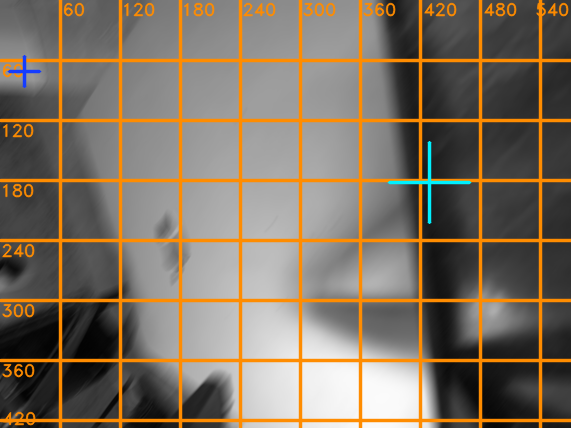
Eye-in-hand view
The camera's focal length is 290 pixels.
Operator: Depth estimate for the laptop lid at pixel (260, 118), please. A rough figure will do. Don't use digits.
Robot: one hundred six millimetres
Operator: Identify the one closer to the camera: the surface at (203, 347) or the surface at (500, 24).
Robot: the surface at (500, 24)
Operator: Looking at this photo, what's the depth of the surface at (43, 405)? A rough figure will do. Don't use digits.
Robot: two hundred fifty-two millimetres
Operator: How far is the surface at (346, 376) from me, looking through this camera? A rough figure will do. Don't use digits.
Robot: one hundred six millimetres
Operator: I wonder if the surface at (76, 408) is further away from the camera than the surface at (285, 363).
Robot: yes
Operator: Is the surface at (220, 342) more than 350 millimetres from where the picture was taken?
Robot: no
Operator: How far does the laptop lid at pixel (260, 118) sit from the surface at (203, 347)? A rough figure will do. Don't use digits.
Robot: one hundred fifty-one millimetres
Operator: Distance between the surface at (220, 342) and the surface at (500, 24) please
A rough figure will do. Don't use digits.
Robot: one hundred seventy-eight millimetres
